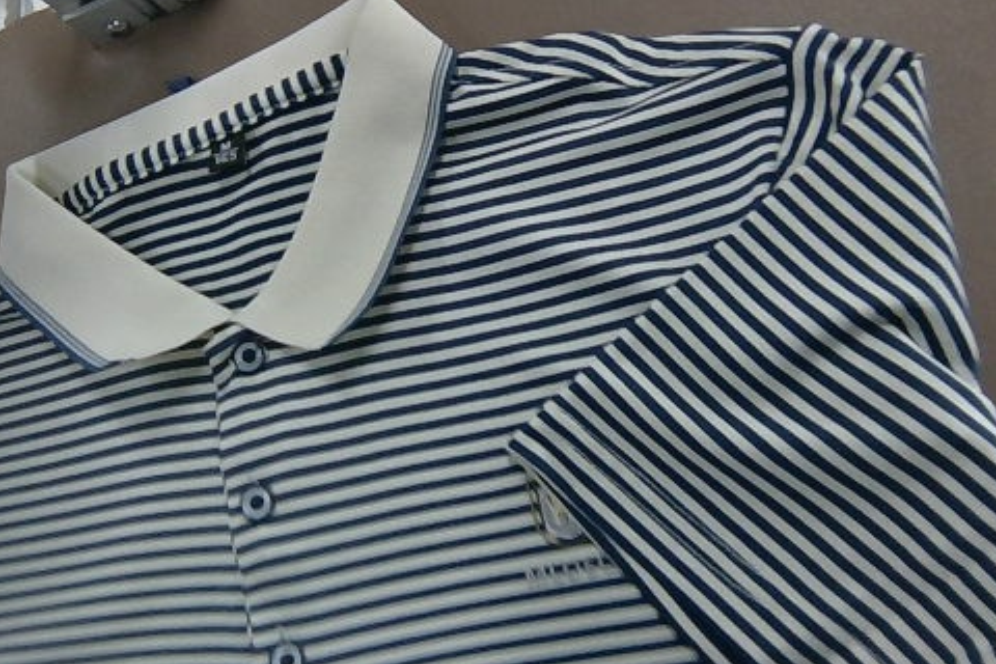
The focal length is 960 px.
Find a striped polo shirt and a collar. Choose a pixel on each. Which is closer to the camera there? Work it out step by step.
Striped polo shirt: pixel (407, 405), depth ≈ 30.7 cm
Collar: pixel (113, 310), depth ≈ 34.0 cm
Depths: 30.7 < 34.0
Closer to the camera: striped polo shirt
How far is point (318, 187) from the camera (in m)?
0.33
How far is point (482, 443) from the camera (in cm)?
29.7
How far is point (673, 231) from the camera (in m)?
0.29
